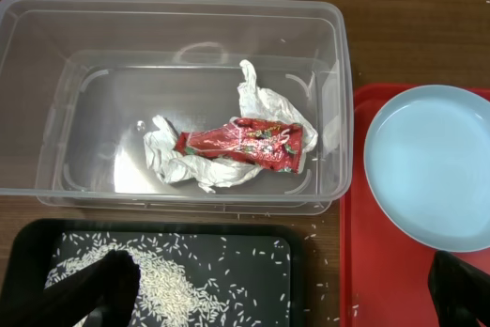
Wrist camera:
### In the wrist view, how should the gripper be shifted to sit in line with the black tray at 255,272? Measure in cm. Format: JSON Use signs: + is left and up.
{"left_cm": 2.8, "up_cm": -17.1}

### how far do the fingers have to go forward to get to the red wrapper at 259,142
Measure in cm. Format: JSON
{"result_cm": 22.6}

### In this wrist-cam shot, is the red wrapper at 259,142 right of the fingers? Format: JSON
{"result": false}

